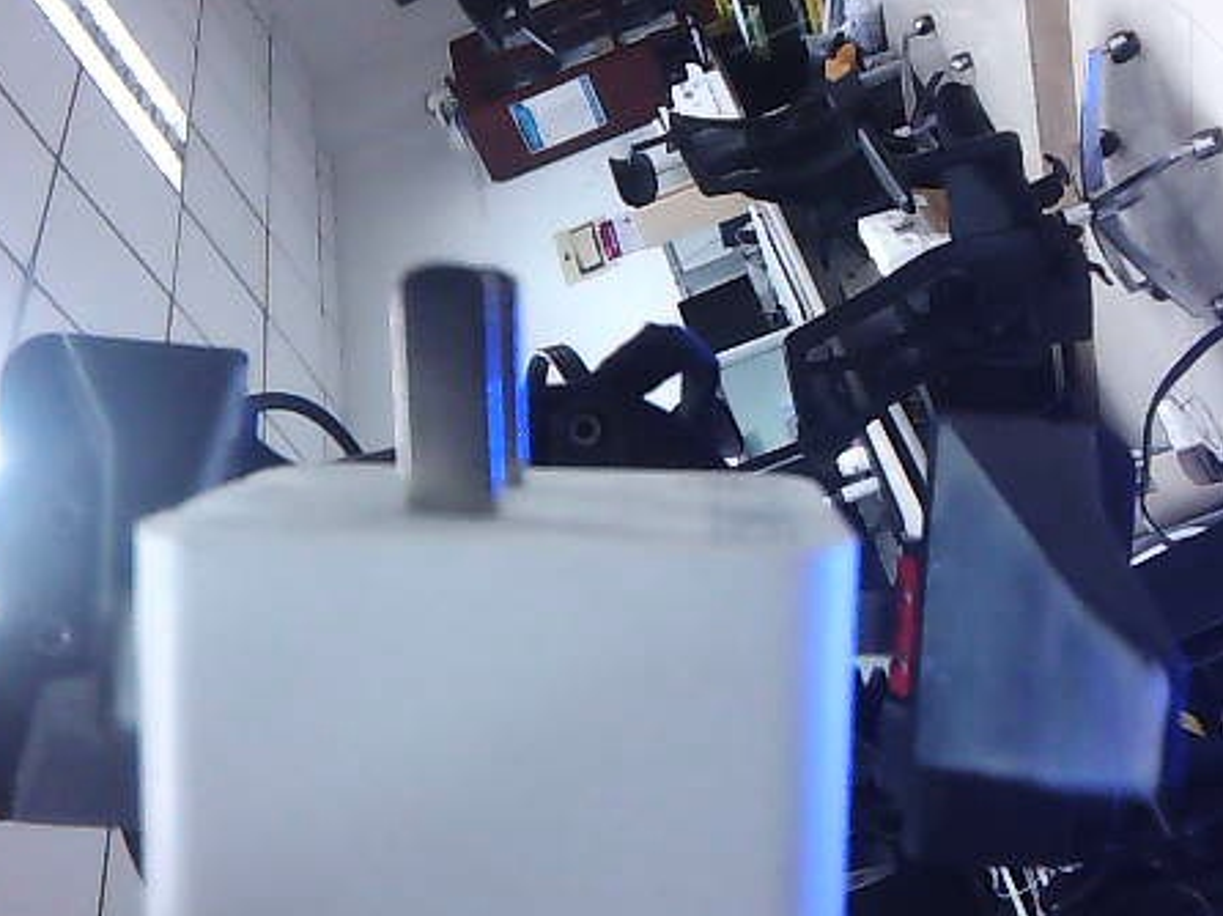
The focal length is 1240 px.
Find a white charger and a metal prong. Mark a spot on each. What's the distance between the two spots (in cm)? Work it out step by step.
White charger: at (489, 788), depth ≈ 8.2 cm
Metal prong: at (459, 390), depth ≈ 8.6 cm
Difference across the image ≈ 2.6 cm
Depth difference = 8.6 − 8.2 = 0.4 cm
Straight-line distance = √(difference across the image² + depth difference²) = √(2.6² + 0.4²) = 2.6 cm
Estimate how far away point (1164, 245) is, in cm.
294.7
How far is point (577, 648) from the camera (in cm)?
8.1
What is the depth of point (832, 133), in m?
3.516
